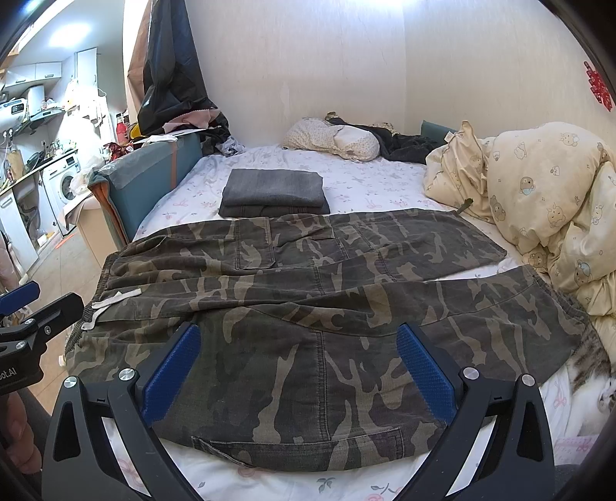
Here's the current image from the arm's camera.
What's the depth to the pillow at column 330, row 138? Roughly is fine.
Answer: It's roughly 113 centimeters from the lens.
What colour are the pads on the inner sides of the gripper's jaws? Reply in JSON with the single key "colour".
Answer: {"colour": "blue"}
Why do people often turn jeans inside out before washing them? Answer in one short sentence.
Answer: It helps keep the outside of the fabric from fading and wearing.
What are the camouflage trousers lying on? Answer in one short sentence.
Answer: They are lying on a bed with a white patterned sheet.
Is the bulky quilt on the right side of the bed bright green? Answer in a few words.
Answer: No, it's cream or pale yellow.
